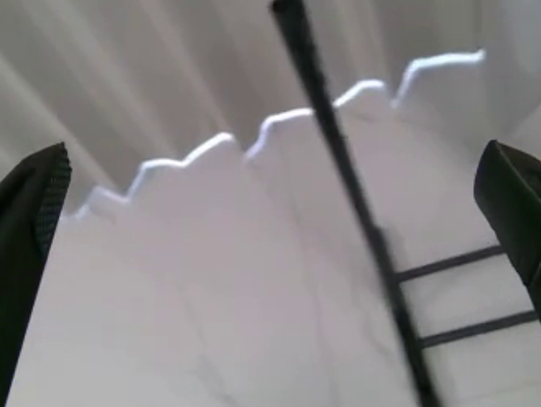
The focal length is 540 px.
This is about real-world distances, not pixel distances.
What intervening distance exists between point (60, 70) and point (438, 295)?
95.8cm

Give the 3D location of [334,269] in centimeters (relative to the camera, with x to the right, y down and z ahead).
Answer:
(13.2, 13.8, 114.4)

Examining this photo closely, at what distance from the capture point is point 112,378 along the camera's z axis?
1.149m

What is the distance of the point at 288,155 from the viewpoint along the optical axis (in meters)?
1.364

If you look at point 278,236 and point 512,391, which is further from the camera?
point 278,236

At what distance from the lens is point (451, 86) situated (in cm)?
132.4

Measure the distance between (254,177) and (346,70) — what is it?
0.358m

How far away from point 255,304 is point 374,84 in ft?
2.090

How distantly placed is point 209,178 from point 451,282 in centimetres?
65.3

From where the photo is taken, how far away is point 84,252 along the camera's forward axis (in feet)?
4.536

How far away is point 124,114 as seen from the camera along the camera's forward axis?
132.6 centimetres

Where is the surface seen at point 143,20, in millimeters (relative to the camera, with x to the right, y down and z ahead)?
(-279, -402, 1121)

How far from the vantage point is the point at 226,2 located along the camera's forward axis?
3.743ft

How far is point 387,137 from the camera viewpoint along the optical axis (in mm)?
1296

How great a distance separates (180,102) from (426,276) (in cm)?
71.1

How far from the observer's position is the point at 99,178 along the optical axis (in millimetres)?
1430

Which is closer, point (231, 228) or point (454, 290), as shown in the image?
point (454, 290)

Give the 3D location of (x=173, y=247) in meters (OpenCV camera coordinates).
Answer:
(-0.244, 0.109, 1.307)

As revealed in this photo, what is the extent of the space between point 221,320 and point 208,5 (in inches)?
27.11

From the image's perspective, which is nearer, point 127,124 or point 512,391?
point 512,391

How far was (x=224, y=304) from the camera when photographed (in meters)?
1.175
